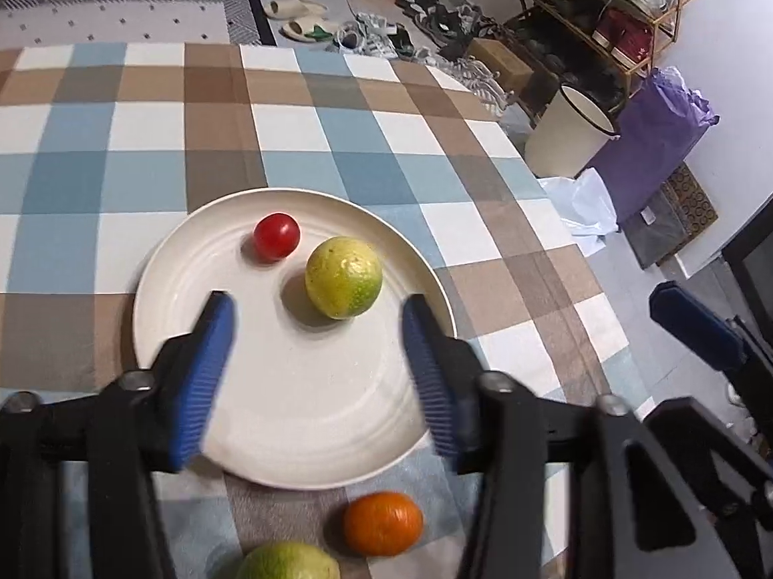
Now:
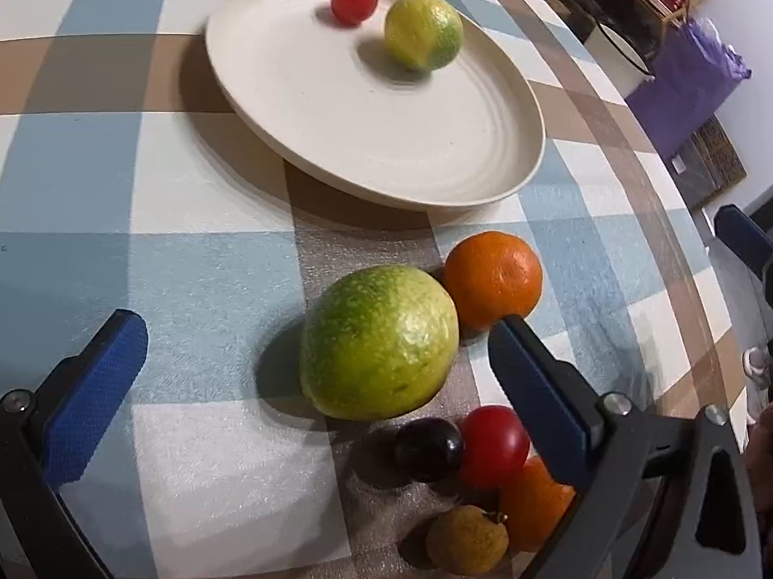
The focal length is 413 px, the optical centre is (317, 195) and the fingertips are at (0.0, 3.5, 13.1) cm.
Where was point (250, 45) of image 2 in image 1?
[175, 309]
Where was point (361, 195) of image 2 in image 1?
[277, 485]
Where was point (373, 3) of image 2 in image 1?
[294, 240]
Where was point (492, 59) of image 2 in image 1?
[417, 272]
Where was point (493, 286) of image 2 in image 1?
[376, 542]
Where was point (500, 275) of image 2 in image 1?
[381, 535]
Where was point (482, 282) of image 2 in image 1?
[368, 538]
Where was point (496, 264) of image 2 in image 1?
[378, 528]
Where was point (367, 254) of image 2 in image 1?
[288, 508]
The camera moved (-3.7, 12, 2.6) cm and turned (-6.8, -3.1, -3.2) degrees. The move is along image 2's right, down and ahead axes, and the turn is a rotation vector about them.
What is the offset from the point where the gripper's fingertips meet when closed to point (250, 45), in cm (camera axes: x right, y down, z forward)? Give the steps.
In image 1: (175, 309)
Lens distortion: too large to triangulate
Depth ~ 21.4 cm
Right of the camera ~ -3.7 cm
Down from the camera ~ -8.2 cm
Offset = (right, down, depth) - fingertips = (-3.7, -8.2, 21.4) - (0.0, 3.5, 13.1) = (-3.7, -11.7, 8.3) cm
Between the fingers? no
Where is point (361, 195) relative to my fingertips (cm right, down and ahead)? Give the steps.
In image 1: (277, 485)
Lens distortion: too large to triangulate
Depth ~ 16.0 cm
Right of the camera = (x - centre x) * depth / focal length = (361 - 317) * 16.0 / 413 = 1.7 cm
Down from the camera = (y - centre y) * depth / focal length = (195 - 195) * 16.0 / 413 = 0.0 cm
Offset = (right, down, depth) - fingertips = (1.7, 0.0, 16.0) - (0.0, 3.5, 13.1) = (1.7, -3.5, 2.9) cm
Between the fingers? no
